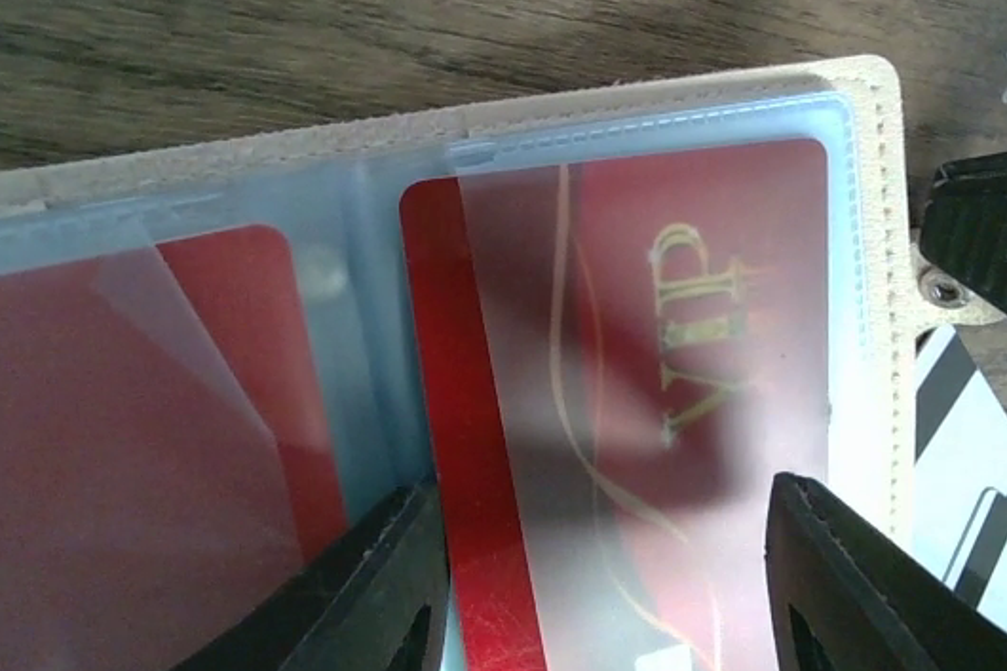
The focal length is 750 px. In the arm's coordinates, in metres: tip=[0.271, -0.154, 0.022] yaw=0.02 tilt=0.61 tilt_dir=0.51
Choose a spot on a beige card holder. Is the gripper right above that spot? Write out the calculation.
Beige card holder: at (75, 204)
Going straight down, the gripper lands at: (602, 519)
Offset right in the picture ~ -0.053 m
Offset up in the picture ~ 0.043 m
Picture right, in the arm's axes = (cos(yaw), sin(yaw)) = (cos(0.02), sin(0.02)) = (1.000, 0.020)
Picture up, in the arm's axes = (-sin(yaw), cos(yaw)) = (-0.020, 1.000)
Move = offset right * picture right + offset up * picture up = -0.053 * (1.000, 0.020) + 0.043 * (-0.020, 1.000) = (-0.054, 0.042) m
New position = tip + move = (0.271, -0.154) + (-0.054, 0.042) = (0.217, -0.112) m
Length of the move = sqrt((-0.054)**2 + 0.042**2) = 0.068 m
Lined up (within 0.02 m)? 0.068 >= 0.02, so no
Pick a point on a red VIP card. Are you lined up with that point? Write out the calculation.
Red VIP card: at (627, 381)
Going straight down, the gripper lands at: (602, 519)
Offset right in the picture ~ 0.003 m
Offset up in the picture ~ 0.019 m
Picture right, in the arm's axes = (cos(yaw), sin(yaw)) = (cos(0.02), sin(0.02)) = (1.000, 0.020)
Picture up, in the arm's axes = (-sin(yaw), cos(yaw)) = (-0.020, 1.000)
Move = offset right * picture right + offset up * picture up = 0.003 * (1.000, 0.020) + 0.019 * (-0.020, 1.000) = (0.003, 0.019) m
New position = tip + move = (0.271, -0.154) + (0.003, 0.019) = (0.274, -0.135) m
Length of the move = sqrt(0.003**2 + 0.019**2) = 0.019 m
Lined up (within 0.02 m)? 0.019 < 0.02, so yes
